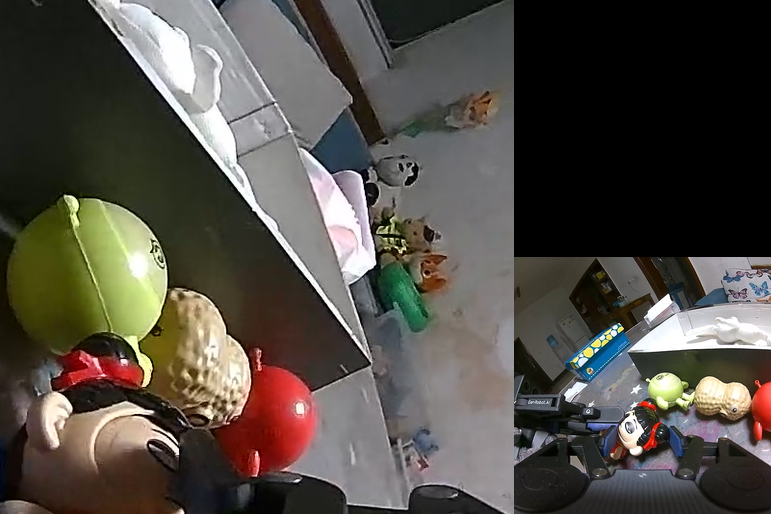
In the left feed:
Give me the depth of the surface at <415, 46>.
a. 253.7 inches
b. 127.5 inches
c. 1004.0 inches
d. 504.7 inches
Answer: b
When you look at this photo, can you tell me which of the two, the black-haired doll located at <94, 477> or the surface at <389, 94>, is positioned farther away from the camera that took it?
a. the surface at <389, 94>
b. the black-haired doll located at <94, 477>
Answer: a
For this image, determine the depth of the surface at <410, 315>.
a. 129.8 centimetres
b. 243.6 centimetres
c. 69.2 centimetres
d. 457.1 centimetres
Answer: b
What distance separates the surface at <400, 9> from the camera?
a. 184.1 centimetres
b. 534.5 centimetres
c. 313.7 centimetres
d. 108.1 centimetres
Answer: c
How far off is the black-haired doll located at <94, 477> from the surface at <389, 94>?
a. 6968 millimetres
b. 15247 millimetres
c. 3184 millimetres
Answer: c
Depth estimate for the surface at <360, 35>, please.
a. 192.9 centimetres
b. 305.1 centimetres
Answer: b
